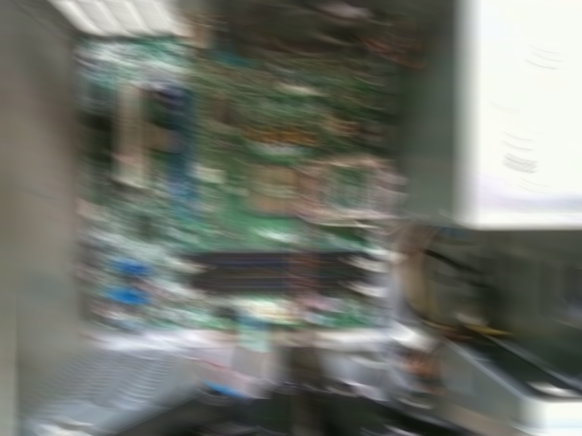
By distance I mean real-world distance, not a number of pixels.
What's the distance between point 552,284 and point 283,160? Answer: 21.0 centimeters.
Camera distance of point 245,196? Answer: 35.2 centimeters.
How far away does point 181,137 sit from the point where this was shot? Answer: 34.1 centimeters.
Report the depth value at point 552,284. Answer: 22.7 centimeters.
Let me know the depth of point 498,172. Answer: 21.9 centimeters.
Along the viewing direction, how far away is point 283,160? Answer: 35.3 centimeters.
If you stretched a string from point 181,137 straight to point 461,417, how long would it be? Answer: 29.6 centimeters.
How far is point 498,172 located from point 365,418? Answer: 16.6 centimeters.
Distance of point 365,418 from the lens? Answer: 9.7 centimeters.
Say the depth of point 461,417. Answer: 10.1 centimeters.
